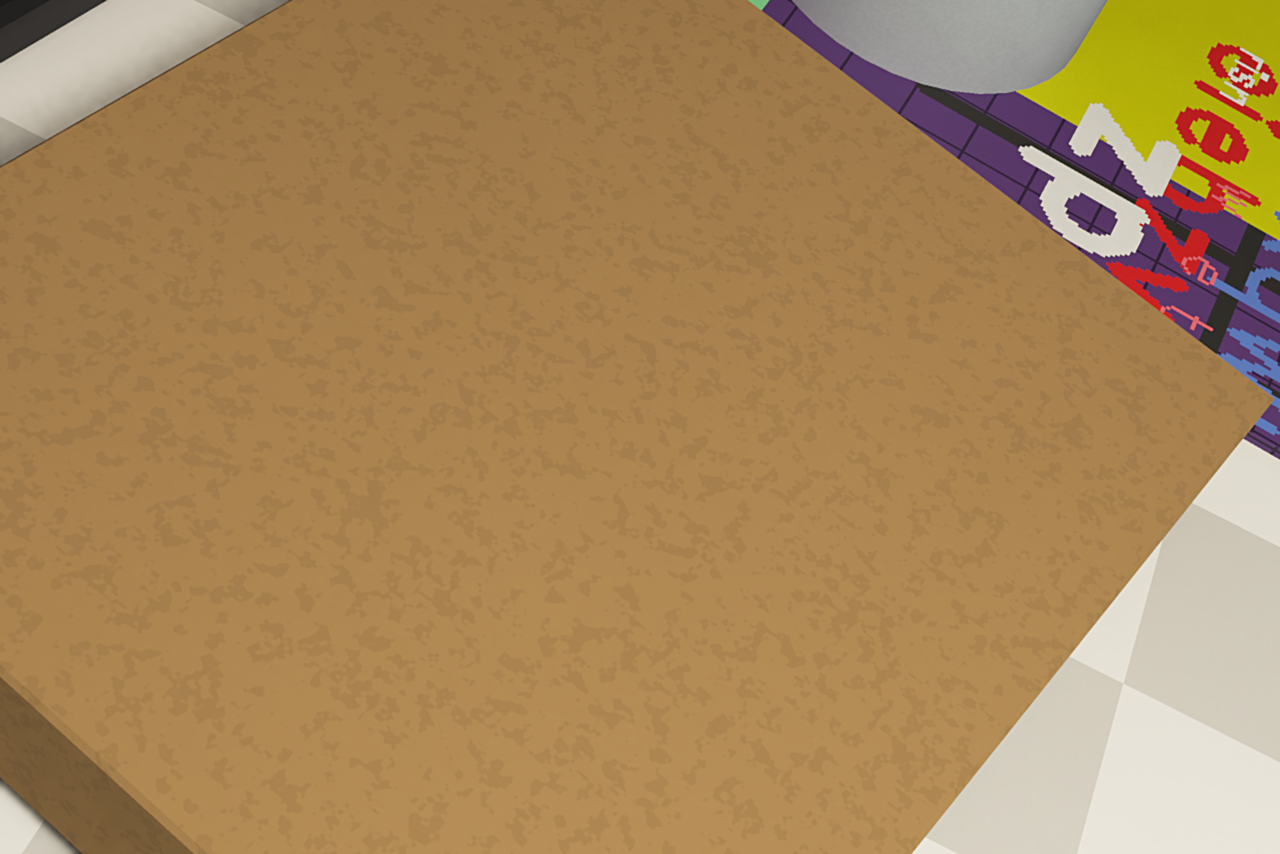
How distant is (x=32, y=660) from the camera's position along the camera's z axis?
0.27 m

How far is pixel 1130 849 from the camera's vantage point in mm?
330

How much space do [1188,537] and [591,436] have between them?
117 mm

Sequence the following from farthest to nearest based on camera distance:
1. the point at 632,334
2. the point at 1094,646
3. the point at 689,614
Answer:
1. the point at 1094,646
2. the point at 632,334
3. the point at 689,614

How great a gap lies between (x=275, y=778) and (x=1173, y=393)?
16.3cm

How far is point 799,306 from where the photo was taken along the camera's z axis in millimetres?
341

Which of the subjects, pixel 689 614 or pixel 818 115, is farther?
pixel 818 115

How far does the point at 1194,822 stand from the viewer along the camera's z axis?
33.7 centimetres

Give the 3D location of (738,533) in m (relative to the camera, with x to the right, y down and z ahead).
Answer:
(0.014, 0.015, 0.311)

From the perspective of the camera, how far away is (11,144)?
1.145ft

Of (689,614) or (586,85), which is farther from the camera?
(586,85)

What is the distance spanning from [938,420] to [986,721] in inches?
2.05

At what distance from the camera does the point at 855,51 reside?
42.0 centimetres

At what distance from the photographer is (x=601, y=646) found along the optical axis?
29.2cm

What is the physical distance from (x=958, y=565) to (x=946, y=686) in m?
0.02

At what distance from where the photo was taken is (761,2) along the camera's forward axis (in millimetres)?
422

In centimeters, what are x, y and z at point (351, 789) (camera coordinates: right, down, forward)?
(-3.5, 4.4, 26.9)

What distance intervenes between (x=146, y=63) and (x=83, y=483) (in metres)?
0.11

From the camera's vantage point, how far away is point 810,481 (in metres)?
0.32

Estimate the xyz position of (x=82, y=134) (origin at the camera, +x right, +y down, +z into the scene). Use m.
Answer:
(-0.080, -0.042, 0.320)

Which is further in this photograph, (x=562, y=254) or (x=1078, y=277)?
(x=1078, y=277)

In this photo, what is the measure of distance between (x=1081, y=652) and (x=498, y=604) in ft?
0.35

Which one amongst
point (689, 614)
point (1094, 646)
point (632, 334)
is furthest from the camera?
point (1094, 646)
